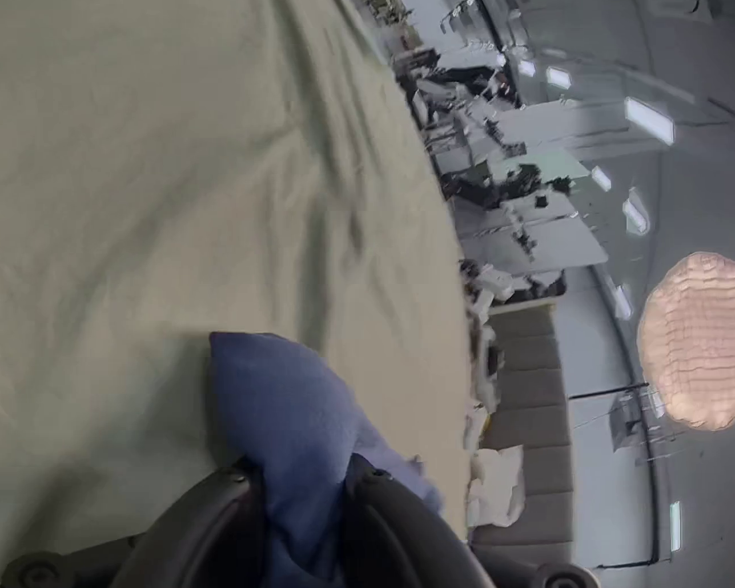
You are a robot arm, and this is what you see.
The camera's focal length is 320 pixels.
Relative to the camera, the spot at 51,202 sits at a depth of 6 cm.
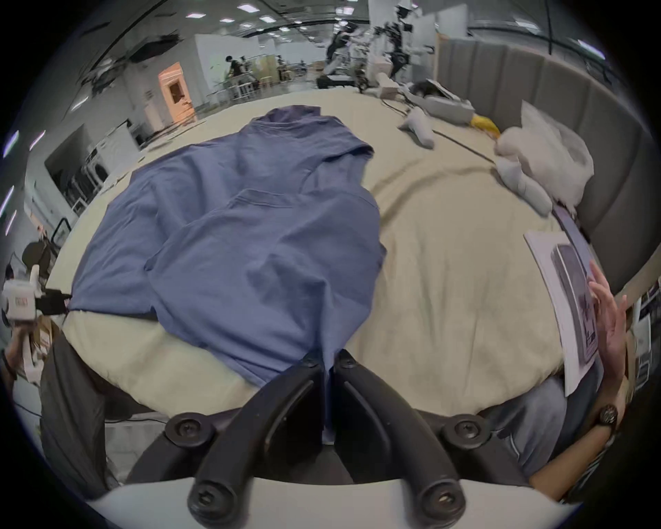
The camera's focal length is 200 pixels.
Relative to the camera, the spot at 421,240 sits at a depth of 17 cm.
